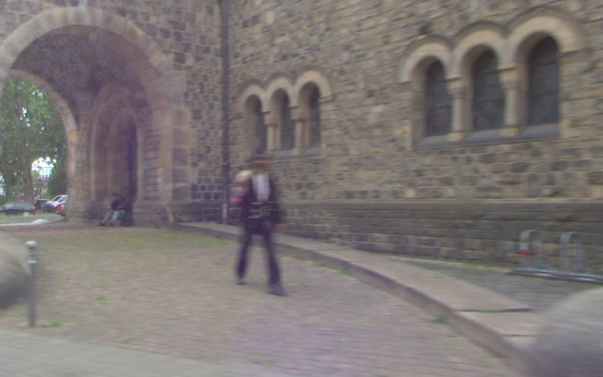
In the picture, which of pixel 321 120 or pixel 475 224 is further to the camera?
pixel 321 120

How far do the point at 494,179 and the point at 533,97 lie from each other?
4.82 feet

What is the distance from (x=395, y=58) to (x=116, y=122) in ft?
32.4

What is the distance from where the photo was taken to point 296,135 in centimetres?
1550

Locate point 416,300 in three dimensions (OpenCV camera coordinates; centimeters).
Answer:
(132, 127, 789)

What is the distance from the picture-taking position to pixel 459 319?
6755mm

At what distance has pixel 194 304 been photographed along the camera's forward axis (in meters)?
7.99

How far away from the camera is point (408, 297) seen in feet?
26.5

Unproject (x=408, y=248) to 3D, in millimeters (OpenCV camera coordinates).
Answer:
(1998, 1112, 12868)

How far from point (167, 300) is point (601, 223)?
6.54 metres

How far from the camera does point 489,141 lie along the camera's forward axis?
11.8 m

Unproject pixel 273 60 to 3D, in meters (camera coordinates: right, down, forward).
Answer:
(-0.75, -3.04, 16.07)

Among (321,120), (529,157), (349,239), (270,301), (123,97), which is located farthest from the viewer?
(123,97)

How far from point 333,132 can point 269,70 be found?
2718 millimetres

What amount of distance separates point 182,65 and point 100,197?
19.1 ft

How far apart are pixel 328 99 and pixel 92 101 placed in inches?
345

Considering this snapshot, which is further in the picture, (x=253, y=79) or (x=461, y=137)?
(x=253, y=79)

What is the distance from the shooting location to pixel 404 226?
12988mm

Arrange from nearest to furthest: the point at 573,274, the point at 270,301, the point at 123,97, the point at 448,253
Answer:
the point at 270,301, the point at 573,274, the point at 448,253, the point at 123,97

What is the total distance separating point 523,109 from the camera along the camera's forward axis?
11.7m

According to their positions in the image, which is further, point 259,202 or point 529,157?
point 529,157

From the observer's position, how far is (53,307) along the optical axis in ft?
25.1

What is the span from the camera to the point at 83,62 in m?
18.0
